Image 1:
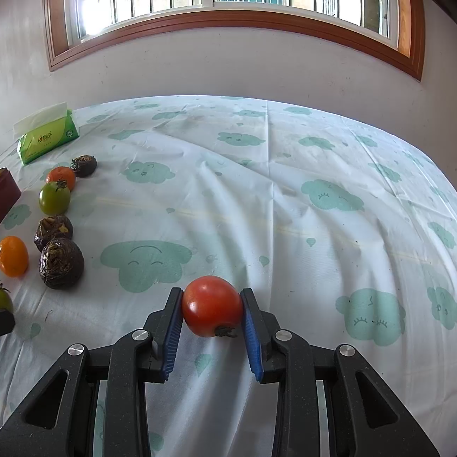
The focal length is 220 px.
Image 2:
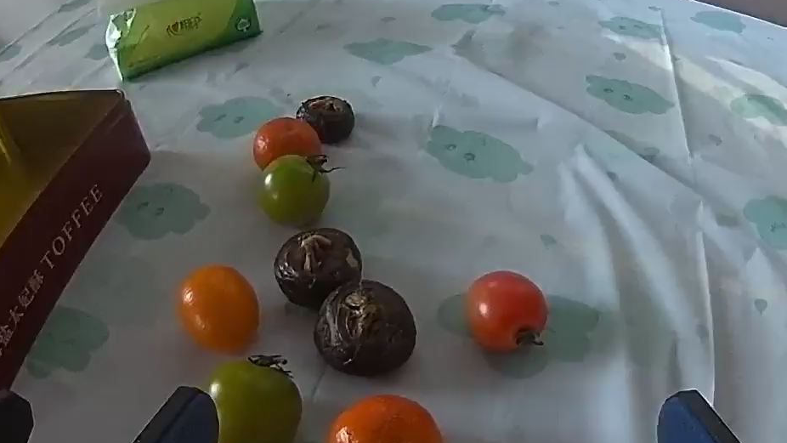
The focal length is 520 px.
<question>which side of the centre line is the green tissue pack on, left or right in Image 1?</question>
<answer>left</answer>
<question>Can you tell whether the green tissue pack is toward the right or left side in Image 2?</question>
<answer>left</answer>
